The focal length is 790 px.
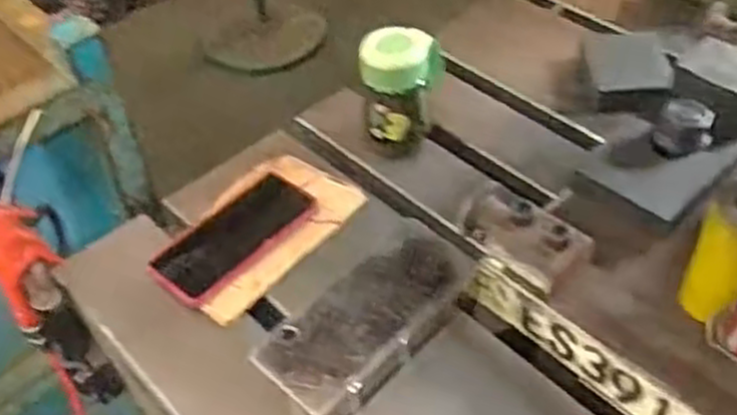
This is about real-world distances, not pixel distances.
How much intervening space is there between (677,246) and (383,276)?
20.7 cm

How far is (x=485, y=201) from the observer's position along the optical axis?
570 mm

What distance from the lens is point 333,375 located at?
1.720ft

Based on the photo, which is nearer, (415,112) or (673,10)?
(415,112)

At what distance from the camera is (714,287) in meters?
0.504

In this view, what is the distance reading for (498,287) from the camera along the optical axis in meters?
0.581

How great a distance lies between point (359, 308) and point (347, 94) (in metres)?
0.436

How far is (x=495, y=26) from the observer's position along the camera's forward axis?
43.66 inches

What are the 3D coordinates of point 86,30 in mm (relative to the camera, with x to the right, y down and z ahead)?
(-334, -210, 938)

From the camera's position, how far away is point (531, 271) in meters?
0.554

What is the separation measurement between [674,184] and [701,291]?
101 mm

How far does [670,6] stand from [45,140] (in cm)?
83.2

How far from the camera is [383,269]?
1.879 feet

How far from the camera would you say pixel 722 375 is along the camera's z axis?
1.665 ft

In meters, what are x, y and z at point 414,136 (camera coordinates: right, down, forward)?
(0.048, -0.073, 0.825)

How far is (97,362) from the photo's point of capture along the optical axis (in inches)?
31.47

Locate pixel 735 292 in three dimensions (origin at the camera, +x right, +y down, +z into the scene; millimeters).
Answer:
(227, 52, 494)

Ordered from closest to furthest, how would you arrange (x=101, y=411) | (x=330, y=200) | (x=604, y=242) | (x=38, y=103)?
1. (x=604, y=242)
2. (x=330, y=200)
3. (x=38, y=103)
4. (x=101, y=411)

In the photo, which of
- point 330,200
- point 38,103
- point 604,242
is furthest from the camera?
point 38,103

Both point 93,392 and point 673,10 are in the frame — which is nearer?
point 93,392

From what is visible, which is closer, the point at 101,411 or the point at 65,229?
the point at 65,229

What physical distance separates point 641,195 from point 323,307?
0.246m

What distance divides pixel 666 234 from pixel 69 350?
572mm
